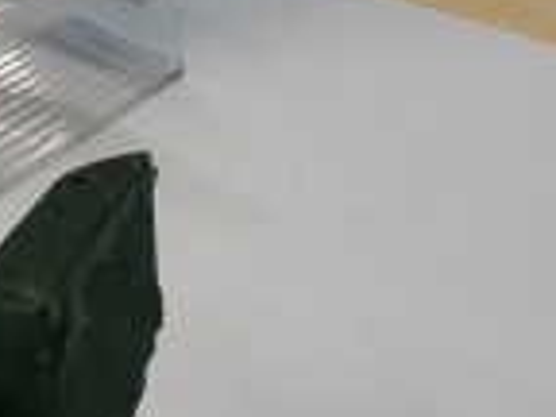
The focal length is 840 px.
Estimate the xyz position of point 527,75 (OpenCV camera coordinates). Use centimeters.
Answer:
(10.9, -5.8, 35.7)

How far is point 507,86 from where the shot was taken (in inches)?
13.86

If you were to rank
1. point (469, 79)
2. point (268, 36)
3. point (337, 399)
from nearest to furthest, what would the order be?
point (337, 399)
point (469, 79)
point (268, 36)

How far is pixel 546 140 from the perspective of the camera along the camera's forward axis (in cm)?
32.3

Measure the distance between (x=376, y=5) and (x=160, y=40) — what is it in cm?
11.0

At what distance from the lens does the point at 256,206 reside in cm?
31.7

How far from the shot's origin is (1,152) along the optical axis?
1.183 ft

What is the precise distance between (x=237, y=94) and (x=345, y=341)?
148 mm

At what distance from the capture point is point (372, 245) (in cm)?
29.5

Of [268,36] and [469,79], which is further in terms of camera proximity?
[268,36]

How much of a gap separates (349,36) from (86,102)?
0.413ft

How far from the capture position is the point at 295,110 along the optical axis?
1.182ft

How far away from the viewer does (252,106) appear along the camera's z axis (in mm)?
366

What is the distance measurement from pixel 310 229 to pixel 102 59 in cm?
16.0

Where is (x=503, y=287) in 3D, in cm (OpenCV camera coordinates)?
(7.4, 2.6, 27.2)

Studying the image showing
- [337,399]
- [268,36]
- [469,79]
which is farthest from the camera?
[268,36]

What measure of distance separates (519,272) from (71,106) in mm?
212

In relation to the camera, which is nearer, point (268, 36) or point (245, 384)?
point (245, 384)

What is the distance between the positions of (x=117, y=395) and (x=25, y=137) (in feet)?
0.985

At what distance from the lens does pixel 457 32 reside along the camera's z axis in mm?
390

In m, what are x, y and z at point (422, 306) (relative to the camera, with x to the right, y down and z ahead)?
(0.047, 0.031, 0.272)

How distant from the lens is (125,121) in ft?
1.210
